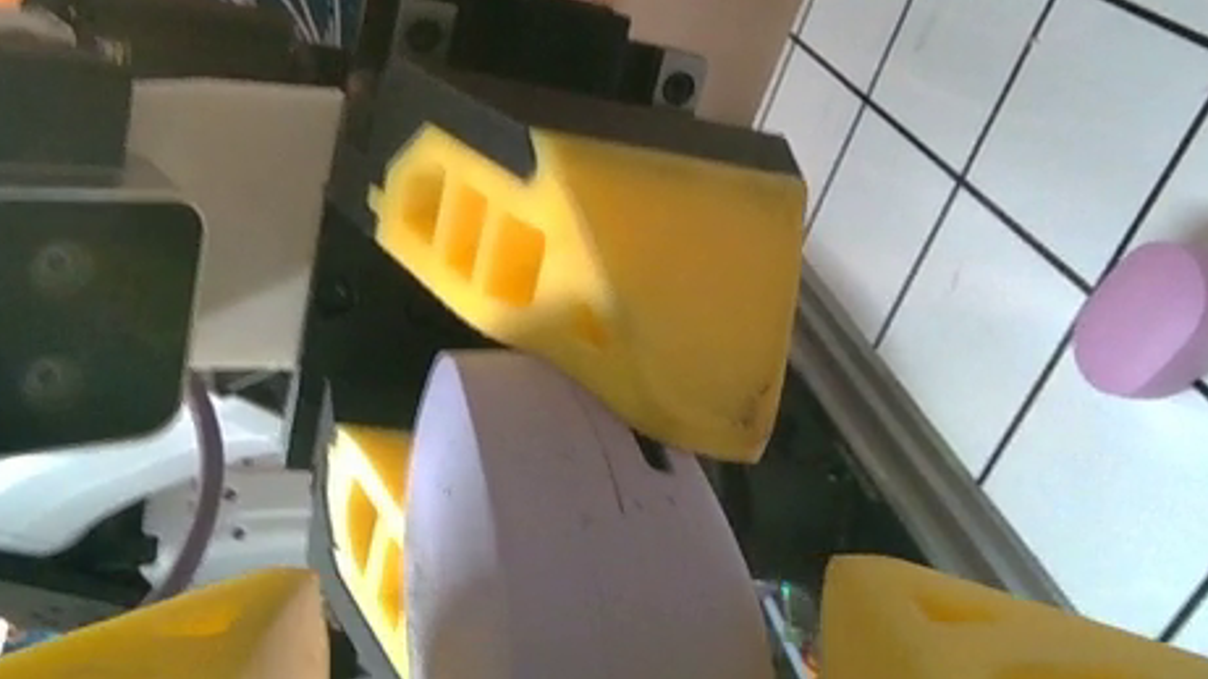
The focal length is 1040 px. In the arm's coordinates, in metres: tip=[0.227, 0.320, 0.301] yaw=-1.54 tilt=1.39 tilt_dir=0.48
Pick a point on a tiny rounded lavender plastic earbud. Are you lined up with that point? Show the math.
Tiny rounded lavender plastic earbud: at (1164, 315)
Spot straight below the gripper: (572, 615)
Offset right in the image ≈ -0.113 m, after correcting for the viewing angle (in raw pixels, the point is right of the landing spot)
Offset up in the image ≈ 0.150 m
Image right, in the arm's axes = (cos(yaw), sin(yaw)) = (cos(-1.54), sin(-1.54)) = (0.031, -1.000)
Image up, in the arm's axes = (-sin(yaw), cos(yaw)) = (1.000, 0.031)
Move = offset right × image right + offset up × image up = -0.113 × (0.031, -1.000) + 0.150 × (1.000, 0.031) = (0.146, 0.118) m
Target = tip + move = (0.227, 0.320) + (0.146, 0.118) = (0.373, 0.438) m
Distance to move = √(0.146² + 0.118²) = 0.188 m
Lined up (within 0.02 m)? 0.188 ≥ 0.02, so no
